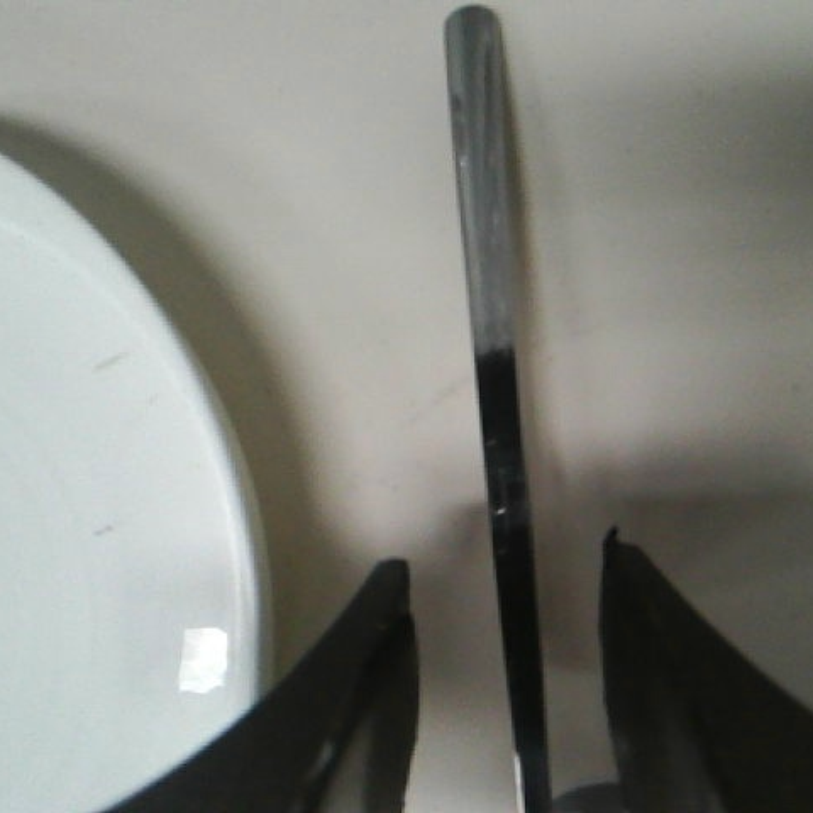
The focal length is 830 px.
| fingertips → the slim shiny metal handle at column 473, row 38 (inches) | 3.7 |
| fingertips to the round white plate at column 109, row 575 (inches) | 3.1 |
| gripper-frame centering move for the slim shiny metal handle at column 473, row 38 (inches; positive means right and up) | [-0.3, 3.0] |
